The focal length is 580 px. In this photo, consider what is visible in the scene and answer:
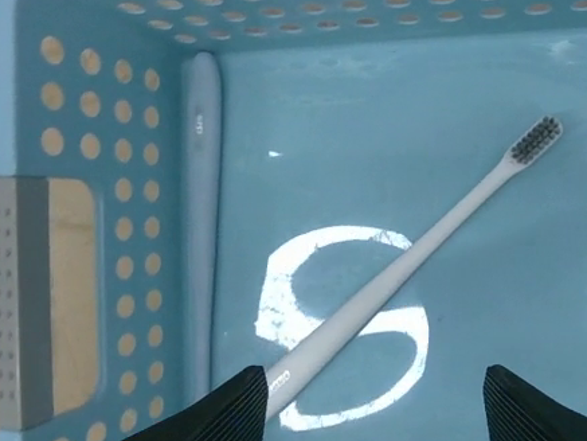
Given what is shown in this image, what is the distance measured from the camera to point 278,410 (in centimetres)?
24.5

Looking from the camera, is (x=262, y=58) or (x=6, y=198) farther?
(x=262, y=58)

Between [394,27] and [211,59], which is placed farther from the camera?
[211,59]

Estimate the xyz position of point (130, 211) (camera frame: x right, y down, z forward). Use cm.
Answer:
(-5.9, -0.3, 22.8)

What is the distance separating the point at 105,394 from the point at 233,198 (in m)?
0.089

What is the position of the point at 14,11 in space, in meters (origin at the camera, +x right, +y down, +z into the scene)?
(-0.082, -0.062, 0.189)

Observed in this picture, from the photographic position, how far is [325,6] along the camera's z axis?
7.59 inches

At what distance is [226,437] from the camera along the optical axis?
10.6 centimetres

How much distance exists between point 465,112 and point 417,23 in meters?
0.037

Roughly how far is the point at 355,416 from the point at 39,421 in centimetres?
11.2

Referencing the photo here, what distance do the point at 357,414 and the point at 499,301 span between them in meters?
0.074

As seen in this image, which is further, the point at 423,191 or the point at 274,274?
the point at 274,274

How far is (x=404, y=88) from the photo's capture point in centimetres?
22.3

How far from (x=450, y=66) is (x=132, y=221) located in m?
0.133

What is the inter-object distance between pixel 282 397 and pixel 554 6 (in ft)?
0.589

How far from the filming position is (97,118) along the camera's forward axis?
8.40 inches

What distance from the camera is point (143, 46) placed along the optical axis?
0.226 m

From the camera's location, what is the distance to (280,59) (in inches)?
9.56

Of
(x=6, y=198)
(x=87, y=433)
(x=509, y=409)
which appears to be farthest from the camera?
(x=87, y=433)

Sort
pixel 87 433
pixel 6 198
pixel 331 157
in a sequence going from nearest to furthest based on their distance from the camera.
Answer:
pixel 6 198 < pixel 87 433 < pixel 331 157

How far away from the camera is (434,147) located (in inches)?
8.62

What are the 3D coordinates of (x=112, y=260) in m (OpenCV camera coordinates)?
(-0.063, 0.014, 0.220)

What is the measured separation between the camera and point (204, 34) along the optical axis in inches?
8.87
